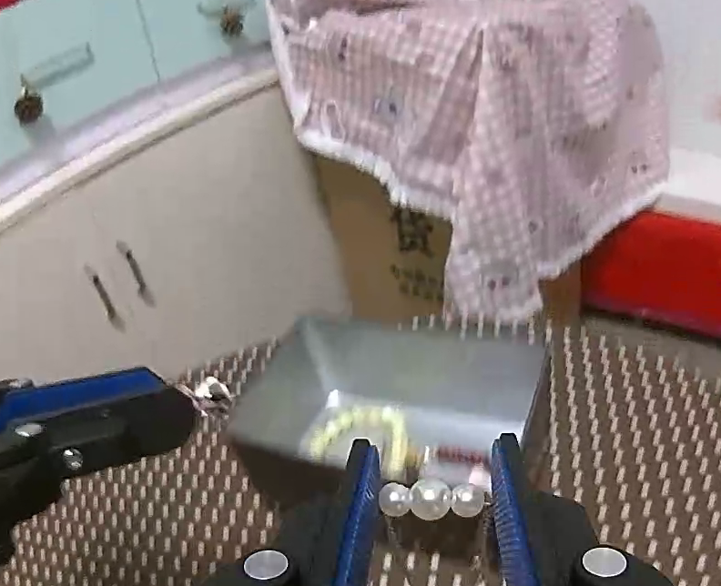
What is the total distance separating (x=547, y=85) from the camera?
86.2 cm

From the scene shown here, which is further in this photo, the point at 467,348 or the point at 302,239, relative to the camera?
the point at 302,239

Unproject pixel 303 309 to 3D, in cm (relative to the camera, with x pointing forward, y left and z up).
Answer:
(125.0, 12.7, -3.7)

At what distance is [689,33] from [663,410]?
1277 millimetres

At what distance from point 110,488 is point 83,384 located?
0.219m

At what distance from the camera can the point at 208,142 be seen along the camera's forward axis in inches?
37.55

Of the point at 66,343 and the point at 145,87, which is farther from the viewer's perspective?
the point at 145,87

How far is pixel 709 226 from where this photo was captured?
1064 mm

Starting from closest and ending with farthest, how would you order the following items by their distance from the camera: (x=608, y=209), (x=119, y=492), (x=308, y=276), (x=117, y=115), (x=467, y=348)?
(x=467, y=348) < (x=119, y=492) < (x=117, y=115) < (x=608, y=209) < (x=308, y=276)

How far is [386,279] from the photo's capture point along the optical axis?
1223 millimetres

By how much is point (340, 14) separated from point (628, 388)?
925 millimetres

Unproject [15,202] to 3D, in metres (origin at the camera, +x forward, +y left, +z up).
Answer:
(0.753, 0.542, 0.146)

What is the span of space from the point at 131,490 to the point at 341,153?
0.798 meters

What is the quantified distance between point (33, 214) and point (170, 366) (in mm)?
383

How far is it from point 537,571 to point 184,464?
0.310m

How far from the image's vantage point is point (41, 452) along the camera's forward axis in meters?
0.115

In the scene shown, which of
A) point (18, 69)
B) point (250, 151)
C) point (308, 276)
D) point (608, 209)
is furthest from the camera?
point (308, 276)

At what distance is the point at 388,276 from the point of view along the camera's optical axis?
1.209 m

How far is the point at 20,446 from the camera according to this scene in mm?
108

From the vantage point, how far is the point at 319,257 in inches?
49.31

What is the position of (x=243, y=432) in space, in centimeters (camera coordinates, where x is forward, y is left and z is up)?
(26.2, 5.7, -6.6)

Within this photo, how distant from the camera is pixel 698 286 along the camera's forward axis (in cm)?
113.2

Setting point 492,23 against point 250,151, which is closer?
point 492,23
